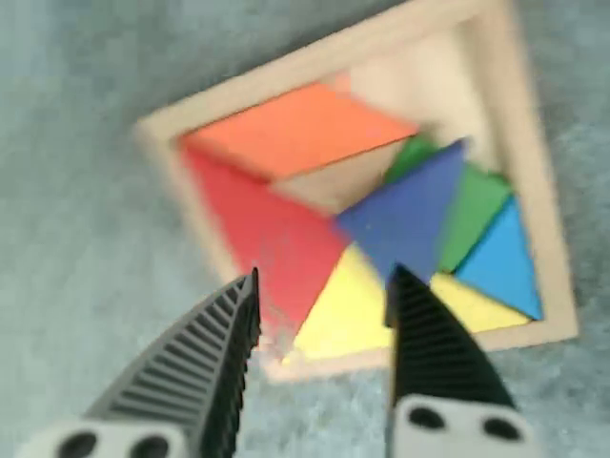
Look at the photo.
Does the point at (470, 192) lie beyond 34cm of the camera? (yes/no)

no

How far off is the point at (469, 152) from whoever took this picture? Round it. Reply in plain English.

Close to 14cm.

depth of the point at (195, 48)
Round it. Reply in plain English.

Somewhere near 15cm.

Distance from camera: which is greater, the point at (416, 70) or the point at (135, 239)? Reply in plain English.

Probably the point at (135, 239).

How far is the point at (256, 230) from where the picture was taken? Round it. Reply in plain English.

The depth is 16cm.

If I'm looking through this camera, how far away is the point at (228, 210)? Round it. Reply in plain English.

Approximately 16cm.

